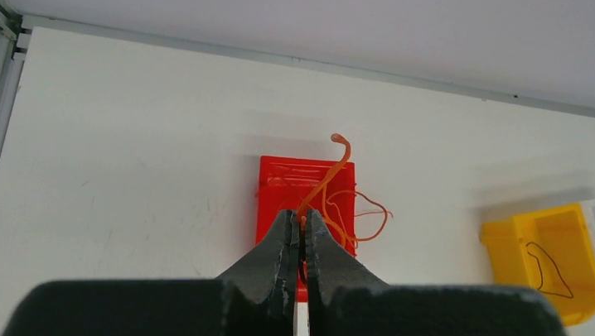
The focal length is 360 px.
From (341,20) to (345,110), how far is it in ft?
0.45

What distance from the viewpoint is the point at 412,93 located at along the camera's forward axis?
590 millimetres

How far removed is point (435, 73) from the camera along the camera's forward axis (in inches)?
23.12

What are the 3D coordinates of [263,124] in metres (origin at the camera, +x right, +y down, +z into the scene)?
(-0.052, -0.064, 0.531)

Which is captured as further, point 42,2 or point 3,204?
point 42,2

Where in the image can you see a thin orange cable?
(327, 179)

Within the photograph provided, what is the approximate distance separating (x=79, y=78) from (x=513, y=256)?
65.6 centimetres

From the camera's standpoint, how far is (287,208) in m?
0.50

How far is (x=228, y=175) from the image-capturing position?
504mm

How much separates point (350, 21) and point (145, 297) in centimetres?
50.2

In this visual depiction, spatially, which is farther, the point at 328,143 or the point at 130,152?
the point at 328,143

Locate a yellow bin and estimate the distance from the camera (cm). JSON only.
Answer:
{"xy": [548, 253], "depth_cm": 54.8}

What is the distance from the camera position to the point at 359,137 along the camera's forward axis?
0.55 metres

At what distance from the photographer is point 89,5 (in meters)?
0.49

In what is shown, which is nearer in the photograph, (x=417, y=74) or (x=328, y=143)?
(x=328, y=143)

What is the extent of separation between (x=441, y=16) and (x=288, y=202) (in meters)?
0.32

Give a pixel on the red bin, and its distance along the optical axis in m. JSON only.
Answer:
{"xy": [282, 179], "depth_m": 0.500}

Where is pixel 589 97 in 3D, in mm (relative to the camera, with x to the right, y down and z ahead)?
(524, -127, 624)

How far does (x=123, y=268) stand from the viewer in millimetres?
462

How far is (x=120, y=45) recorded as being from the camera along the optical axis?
521 millimetres
